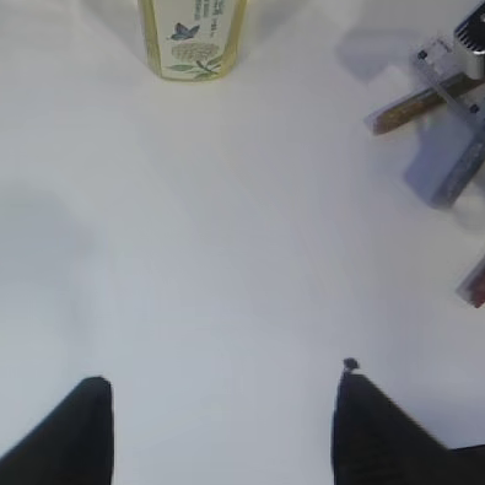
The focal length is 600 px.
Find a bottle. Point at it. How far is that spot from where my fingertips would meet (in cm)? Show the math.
Where the fingertips would meet: at (223, 419), depth ≈ 12.0 cm
Bottle: at (193, 22), depth ≈ 32.7 cm
Forward = object depth - fingertip depth = 32.7 - 12.0 = 20.7 cm
Right of the fingertips ≈ -1.2 cm
Down from the fingertips ≈ -16.0 cm
Distance = sqrt(forward^2 + right^2 + down^2) = sqrt(20.7^2 + (-1.2)^2 + (-16.0)^2) = 26.2 cm
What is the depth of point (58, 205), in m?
0.40
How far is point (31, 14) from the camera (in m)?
0.41
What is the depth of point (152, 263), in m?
0.40
